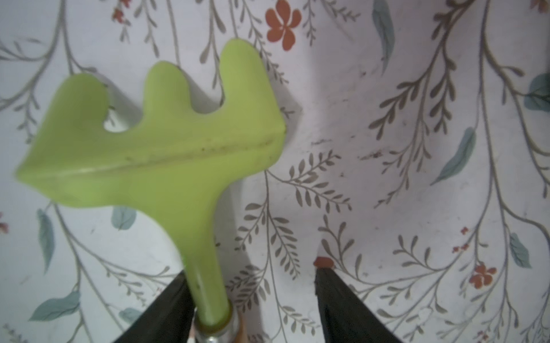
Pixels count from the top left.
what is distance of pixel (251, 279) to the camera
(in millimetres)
It's about 99 mm away.
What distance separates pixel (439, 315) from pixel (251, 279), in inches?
About 4.7 in, straight-line.
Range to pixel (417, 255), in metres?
Depth: 0.104 m.
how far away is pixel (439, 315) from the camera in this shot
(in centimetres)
The depth is 11.6 cm.
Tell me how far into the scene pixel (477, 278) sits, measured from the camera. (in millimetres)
It's about 111 mm away.
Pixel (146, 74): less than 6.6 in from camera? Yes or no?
yes
